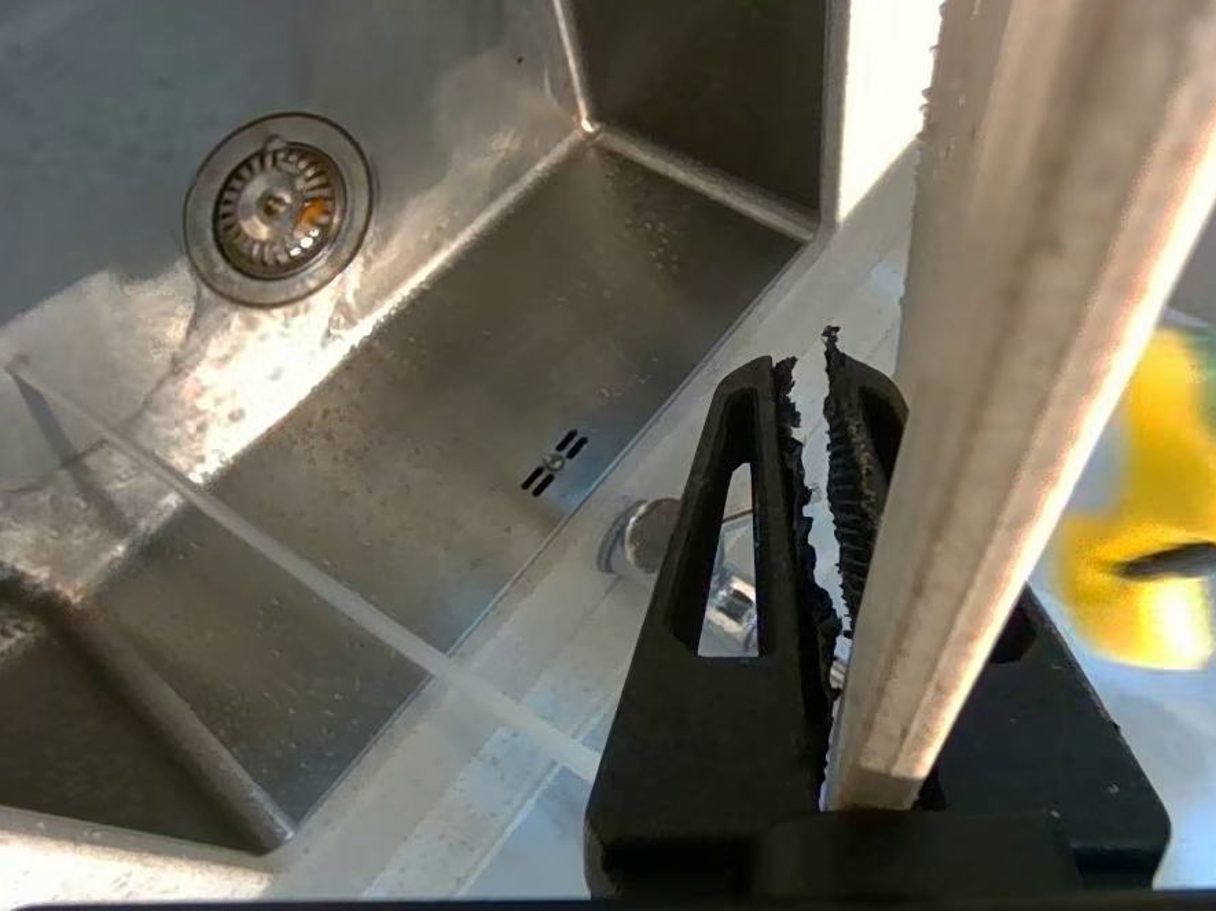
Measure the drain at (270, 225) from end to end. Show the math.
Physical size ≈ 11.4 cm
Endpoints: (234, 298), (323, 120)
Apparent size = √((323 - 234)² + (298 - 120)²) = 199 px
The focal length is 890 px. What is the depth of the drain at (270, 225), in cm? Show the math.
Distance = focal length · physical size / apparent size = 890 · 11.4 / 199 = 51.0 cm
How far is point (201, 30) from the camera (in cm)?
42.2
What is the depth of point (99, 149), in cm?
41.0
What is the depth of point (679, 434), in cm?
56.2
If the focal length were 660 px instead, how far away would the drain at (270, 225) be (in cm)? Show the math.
Distance = focal length · physical size / apparent size = 660 · 11.4 / 199 = 37.8 cm
